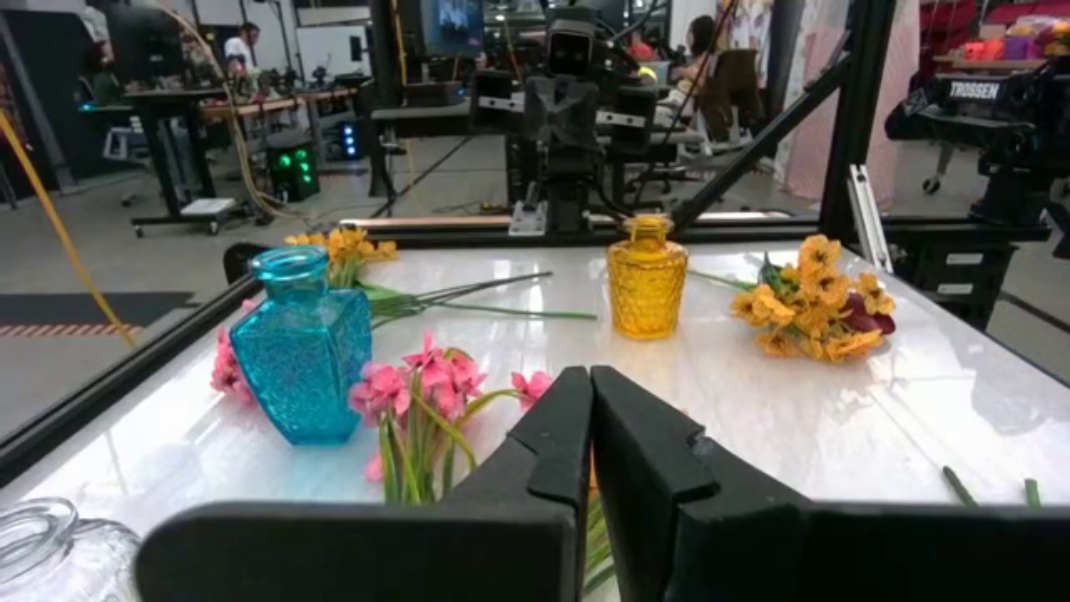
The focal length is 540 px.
Prompt: Is it false or true that the round yellow vase at (647,260) lies on the side of the small blue vase at (303,340) opposite the left?
Response: true

Prompt: Viewing this image upside down (turned, not mirrored), which side of the round yellow vase at (647,260) is the small blue vase at (303,340) on, left or right?
Response: right

